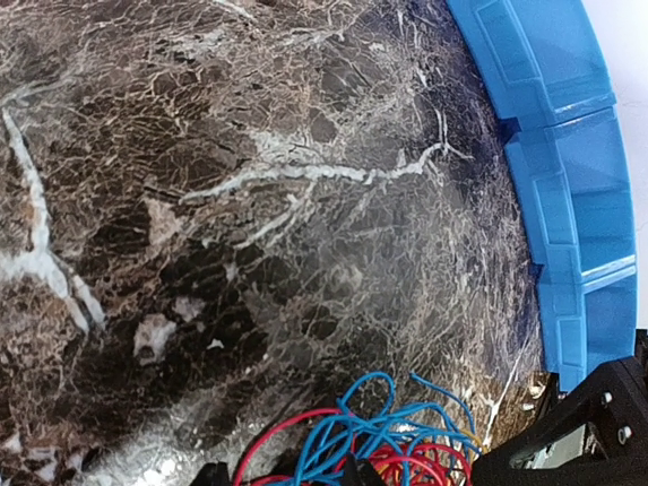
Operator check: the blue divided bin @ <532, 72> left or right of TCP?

right

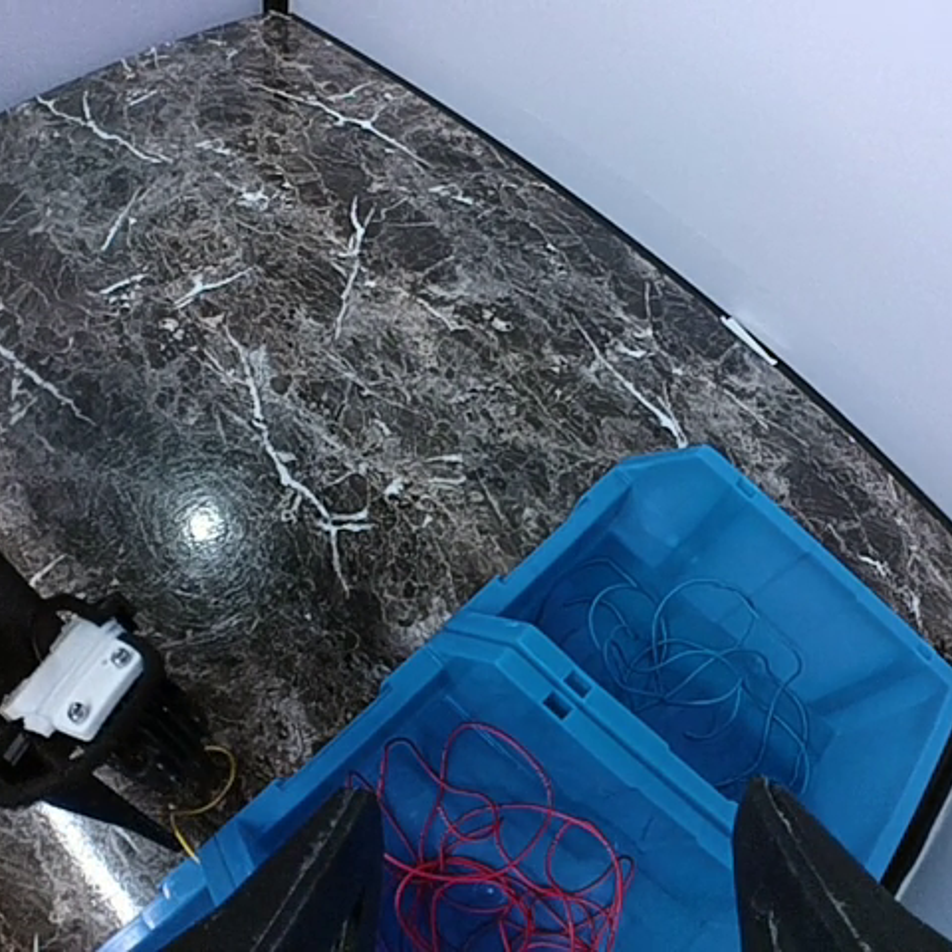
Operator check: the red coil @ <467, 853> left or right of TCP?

left

